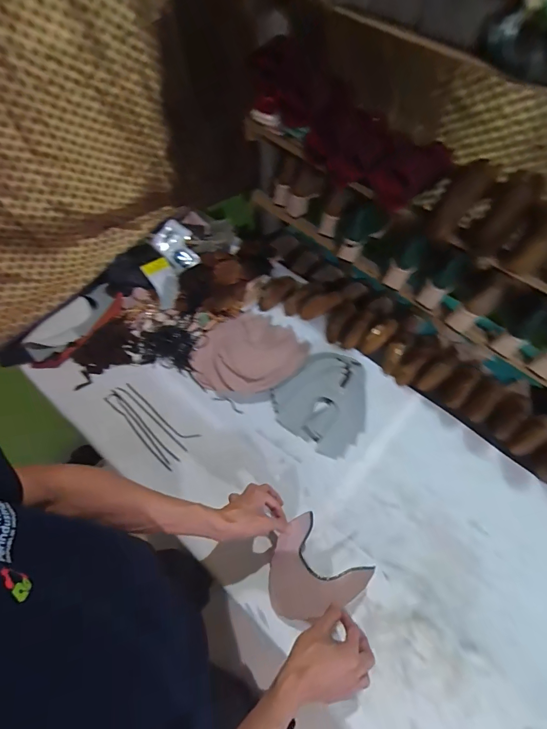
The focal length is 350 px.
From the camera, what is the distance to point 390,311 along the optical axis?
1.101 meters

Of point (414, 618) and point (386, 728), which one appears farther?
point (414, 618)

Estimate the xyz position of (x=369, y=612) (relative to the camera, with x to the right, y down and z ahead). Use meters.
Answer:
(0.166, 0.429, 0.609)

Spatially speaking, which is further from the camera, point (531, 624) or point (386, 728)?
point (531, 624)

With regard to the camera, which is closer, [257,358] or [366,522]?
[366,522]

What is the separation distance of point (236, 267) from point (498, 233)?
600 mm

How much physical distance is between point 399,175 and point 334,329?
372 mm

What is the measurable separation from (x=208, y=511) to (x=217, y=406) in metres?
0.316

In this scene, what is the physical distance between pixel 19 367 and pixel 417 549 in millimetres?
952

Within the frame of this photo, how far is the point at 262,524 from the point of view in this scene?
0.567 meters

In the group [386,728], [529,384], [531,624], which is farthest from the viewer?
[529,384]

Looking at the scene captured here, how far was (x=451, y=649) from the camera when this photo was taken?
23.02 inches

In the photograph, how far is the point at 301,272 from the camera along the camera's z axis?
44.88 inches

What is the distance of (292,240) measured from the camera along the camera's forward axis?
4.011ft

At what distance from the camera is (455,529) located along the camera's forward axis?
0.680 meters

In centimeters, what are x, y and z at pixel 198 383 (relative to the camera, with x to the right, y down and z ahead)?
(-17.9, 4.5, 84.4)

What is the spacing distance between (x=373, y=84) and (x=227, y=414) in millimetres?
1077

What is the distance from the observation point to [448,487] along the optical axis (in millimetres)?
726

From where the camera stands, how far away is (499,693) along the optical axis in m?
0.556

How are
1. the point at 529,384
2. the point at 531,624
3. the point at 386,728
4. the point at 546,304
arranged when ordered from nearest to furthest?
the point at 386,728 → the point at 531,624 → the point at 546,304 → the point at 529,384

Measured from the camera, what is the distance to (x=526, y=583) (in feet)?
2.079

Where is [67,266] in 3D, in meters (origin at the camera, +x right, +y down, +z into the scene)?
(-0.553, -0.263, 0.947)

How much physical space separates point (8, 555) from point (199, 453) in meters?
0.501
